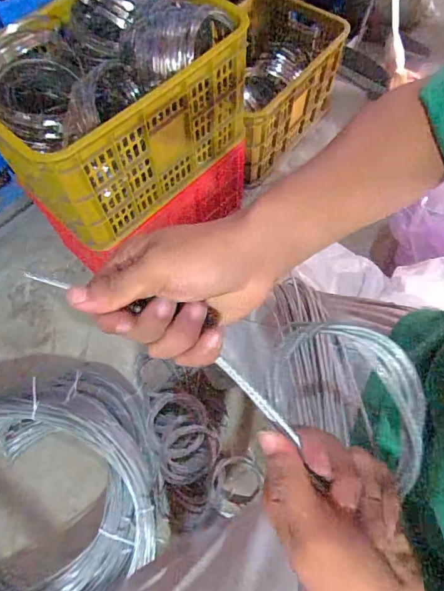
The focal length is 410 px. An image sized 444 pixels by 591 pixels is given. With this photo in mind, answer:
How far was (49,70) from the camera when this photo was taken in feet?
2.56

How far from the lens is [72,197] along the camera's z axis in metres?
0.78

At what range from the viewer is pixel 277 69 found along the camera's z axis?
135.0 centimetres

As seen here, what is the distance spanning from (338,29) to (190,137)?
84.0cm

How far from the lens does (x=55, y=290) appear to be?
1486mm

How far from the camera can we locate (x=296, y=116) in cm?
132.8

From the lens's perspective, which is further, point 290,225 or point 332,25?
point 332,25

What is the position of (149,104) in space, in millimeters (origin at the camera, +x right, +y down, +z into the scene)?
(-130, -345, 714)

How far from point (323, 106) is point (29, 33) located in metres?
0.99

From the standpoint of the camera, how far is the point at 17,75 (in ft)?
2.42

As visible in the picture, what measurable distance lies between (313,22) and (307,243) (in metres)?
1.33

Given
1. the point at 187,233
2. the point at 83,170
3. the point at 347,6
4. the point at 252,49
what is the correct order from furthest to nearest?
the point at 347,6 → the point at 252,49 → the point at 83,170 → the point at 187,233

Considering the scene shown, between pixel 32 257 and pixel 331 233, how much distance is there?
1346 millimetres

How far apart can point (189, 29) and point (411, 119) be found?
623mm

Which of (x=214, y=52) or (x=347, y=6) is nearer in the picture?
(x=214, y=52)

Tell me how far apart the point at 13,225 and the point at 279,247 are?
1.26 meters

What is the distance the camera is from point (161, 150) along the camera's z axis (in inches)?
34.41

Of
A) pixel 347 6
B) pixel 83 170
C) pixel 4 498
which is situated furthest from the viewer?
pixel 347 6

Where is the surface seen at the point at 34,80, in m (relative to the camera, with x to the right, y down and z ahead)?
(-0.361, -0.416, 0.762)

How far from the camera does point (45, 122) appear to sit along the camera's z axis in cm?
76.0

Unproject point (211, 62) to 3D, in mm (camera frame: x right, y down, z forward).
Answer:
(-20, -457, 771)

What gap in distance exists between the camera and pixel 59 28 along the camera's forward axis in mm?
780

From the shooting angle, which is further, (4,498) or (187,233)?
(4,498)
